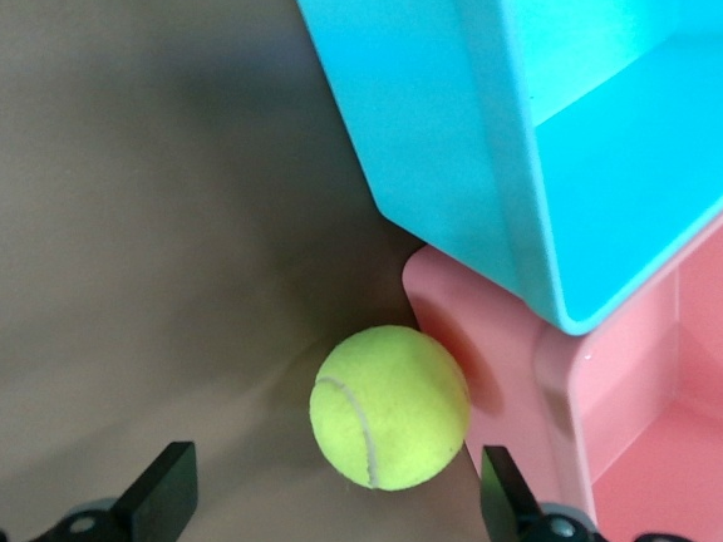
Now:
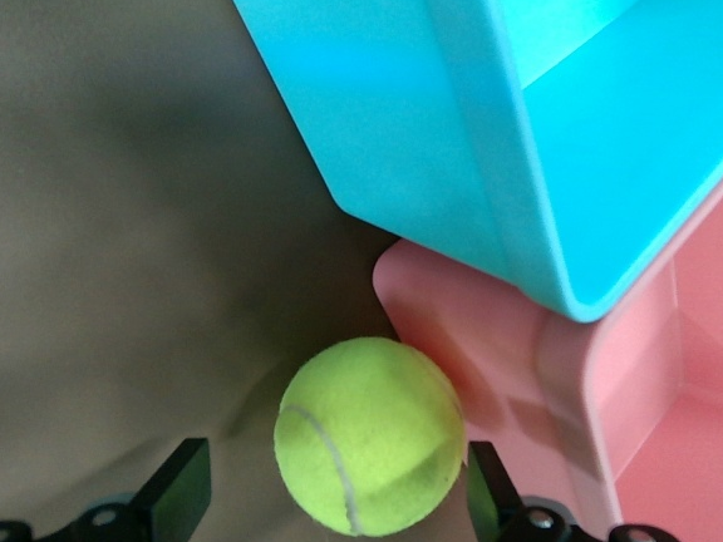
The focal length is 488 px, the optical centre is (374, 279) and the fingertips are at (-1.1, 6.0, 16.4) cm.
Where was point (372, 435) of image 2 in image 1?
[394, 407]
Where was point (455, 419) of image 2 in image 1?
[462, 402]
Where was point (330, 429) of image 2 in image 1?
[360, 399]
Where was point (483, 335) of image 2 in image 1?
[492, 335]
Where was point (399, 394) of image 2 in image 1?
[419, 376]
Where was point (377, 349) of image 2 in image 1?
[402, 337]
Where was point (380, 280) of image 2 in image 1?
[409, 276]
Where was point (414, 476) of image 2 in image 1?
[426, 444]
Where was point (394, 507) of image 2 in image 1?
[407, 467]
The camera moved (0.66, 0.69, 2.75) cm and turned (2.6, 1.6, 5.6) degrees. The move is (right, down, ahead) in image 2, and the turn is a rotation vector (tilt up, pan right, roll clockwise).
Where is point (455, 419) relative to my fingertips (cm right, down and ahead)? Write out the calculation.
Match in image 1: (462, 402)
Lens distortion: small
With the camera's turn undone = (462, 402) rotated by (-2.6, -1.6, -5.6) degrees = (462, 416)
Shift in x = 462 - 455 = 7 px, too small to triangulate
Depth by eye ~ 16.3 cm
Right of the camera = (x - centre x) * depth / focal length = (455 - 374) * 16.3 / 488 = 2.7 cm
Down from the camera = (y - centre y) * depth / focal length = (419 - 279) * 16.3 / 488 = 4.7 cm
Offset = (right, down, depth) - fingertips = (2.7, 4.7, 16.3) - (-1.1, 6.0, 16.4) = (3.8, -1.3, -0.1) cm
Between the fingers? maybe
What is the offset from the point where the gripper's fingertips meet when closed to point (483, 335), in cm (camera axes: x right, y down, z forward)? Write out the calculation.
Match in image 1: (492, 335)
Lens distortion: small
With the camera's turn undone = (492, 335) rotated by (-2.6, -1.6, -5.6) degrees = (484, 346)
Shift in y = 346 - 335 = 11 px
Pixels from centre = 346 - 279 = 67 px
Depth = (focal length * move down - pixels from centre * move ahead) / shift = (488 * 0.69 - 67 * 2.75) / 11 = (336.72 - 184.25) / 11 = 152.47 / 11 = 13.9 cm
Right of the camera = (x - centre x) * depth / focal length = (483 - 374) * 13.9 / 488 = 3.1 cm
Down from the camera = (y - centre y) * depth / focal length = (335 - 279) * 13.9 / 488 = 1.6 cm
Offset = (right, down, depth) - fingertips = (3.1, 1.6, 13.9) - (-1.1, 6.0, 16.4) = (4.2, -4.4, -2.5) cm
Between the fingers? no
